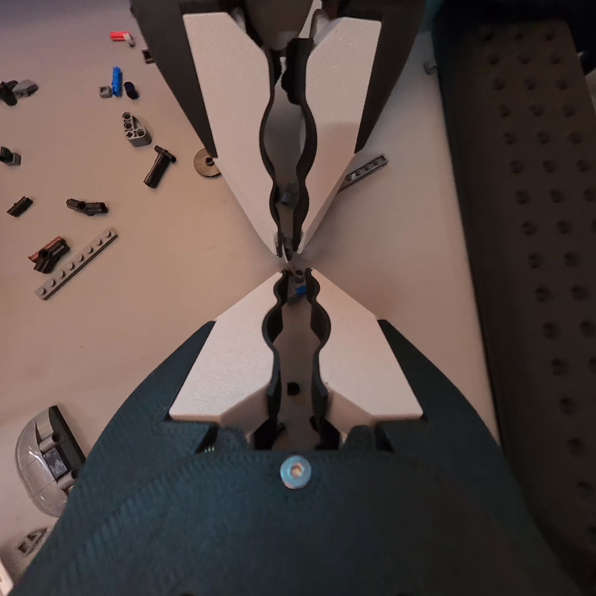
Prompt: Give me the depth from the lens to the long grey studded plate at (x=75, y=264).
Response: 17.2 centimeters

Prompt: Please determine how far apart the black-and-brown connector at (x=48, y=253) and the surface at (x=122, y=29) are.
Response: 19.6 centimeters

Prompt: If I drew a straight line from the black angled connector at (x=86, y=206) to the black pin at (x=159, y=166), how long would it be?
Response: 5.7 centimeters

